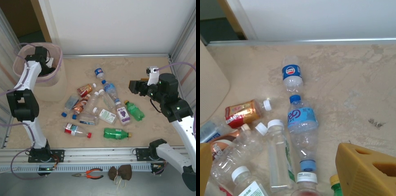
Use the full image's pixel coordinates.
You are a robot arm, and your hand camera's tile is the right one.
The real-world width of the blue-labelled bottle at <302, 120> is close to 2.5 inches.
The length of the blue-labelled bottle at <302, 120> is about 6.4 inches.
